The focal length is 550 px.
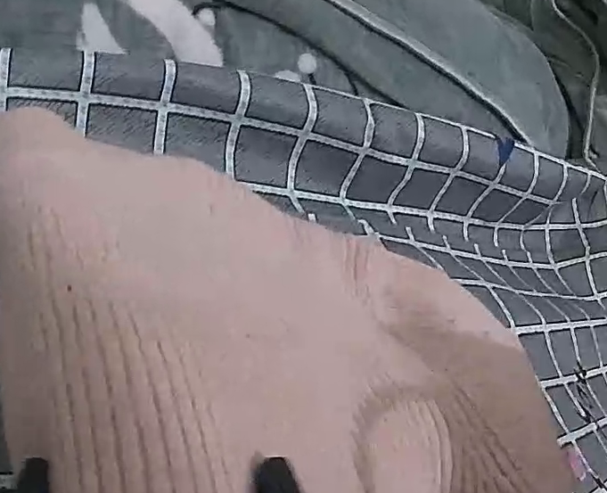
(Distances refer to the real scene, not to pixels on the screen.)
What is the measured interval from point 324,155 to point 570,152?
1.100 feet

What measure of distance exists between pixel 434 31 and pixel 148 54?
0.800 feet

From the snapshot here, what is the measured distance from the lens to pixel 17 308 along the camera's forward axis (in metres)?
0.130

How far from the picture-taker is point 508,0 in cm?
68.8

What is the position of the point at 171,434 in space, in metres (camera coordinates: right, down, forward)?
(-0.027, 0.039, 0.108)

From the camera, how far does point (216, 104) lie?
29.4 centimetres

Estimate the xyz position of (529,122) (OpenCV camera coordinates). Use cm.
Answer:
(21.0, -11.6, 46.3)

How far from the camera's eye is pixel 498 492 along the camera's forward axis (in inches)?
6.94

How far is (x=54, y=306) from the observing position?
0.414 feet

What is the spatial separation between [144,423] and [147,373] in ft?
0.043

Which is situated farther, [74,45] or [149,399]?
[74,45]

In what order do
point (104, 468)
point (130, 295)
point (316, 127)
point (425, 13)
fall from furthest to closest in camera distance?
1. point (425, 13)
2. point (316, 127)
3. point (130, 295)
4. point (104, 468)

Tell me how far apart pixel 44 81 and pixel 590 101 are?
0.514 metres

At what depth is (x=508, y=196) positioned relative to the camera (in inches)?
16.75

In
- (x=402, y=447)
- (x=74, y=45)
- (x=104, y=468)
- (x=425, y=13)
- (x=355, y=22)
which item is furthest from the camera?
(x=425, y=13)

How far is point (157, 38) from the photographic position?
0.284 m

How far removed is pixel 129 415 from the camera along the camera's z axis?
0.108 metres

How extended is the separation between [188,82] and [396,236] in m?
0.161

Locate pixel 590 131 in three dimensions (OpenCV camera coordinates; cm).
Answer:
(30.9, -12.8, 51.6)

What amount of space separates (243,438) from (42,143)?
137 mm

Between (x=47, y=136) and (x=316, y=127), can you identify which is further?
(x=316, y=127)

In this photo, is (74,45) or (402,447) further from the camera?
(74,45)

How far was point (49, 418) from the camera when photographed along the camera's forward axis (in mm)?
107
